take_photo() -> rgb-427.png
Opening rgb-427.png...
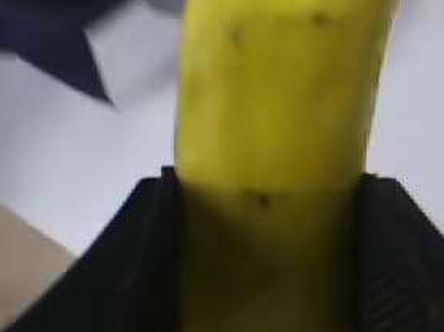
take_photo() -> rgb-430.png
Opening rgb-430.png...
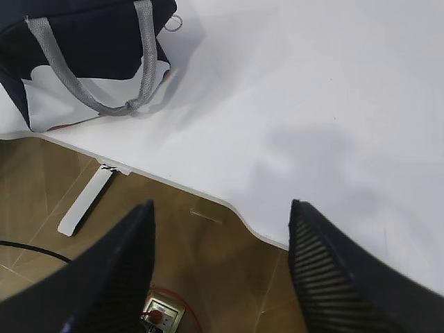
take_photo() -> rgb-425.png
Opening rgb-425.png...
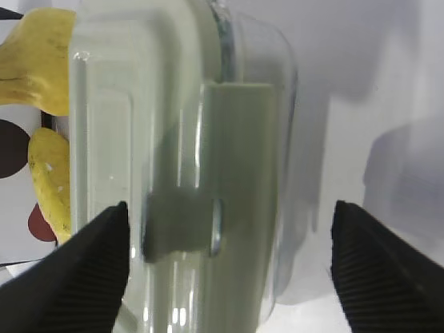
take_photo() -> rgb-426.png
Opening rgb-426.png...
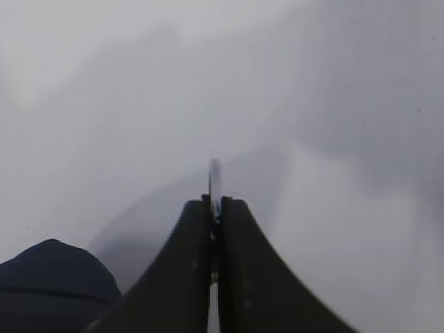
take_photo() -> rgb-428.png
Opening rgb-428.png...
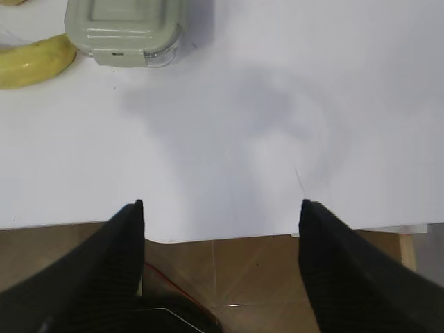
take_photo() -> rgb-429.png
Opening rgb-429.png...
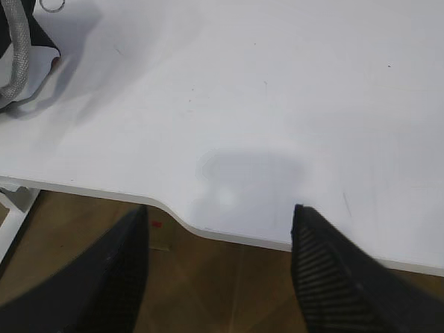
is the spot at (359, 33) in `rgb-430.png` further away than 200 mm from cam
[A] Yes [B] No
A

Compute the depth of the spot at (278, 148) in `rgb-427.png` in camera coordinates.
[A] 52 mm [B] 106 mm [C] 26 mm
B

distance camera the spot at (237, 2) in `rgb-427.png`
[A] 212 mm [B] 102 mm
B

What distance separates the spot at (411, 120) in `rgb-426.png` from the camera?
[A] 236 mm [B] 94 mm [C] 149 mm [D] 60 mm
A

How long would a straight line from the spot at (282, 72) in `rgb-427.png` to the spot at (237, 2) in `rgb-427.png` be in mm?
11 mm

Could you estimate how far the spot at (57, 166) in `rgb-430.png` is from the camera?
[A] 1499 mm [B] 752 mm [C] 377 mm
A

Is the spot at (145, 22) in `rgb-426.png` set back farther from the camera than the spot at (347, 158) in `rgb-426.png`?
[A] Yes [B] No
A

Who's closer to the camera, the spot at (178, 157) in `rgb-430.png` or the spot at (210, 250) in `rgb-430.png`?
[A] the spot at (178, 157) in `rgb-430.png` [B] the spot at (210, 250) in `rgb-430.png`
A

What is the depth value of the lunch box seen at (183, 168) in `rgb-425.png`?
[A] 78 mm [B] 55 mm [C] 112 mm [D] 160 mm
C

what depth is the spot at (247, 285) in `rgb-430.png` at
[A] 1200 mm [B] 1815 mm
A

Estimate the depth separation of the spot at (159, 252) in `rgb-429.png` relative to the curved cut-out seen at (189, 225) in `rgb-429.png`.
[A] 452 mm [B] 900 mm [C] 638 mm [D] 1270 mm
B

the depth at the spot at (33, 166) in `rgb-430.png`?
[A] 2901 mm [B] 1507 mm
B

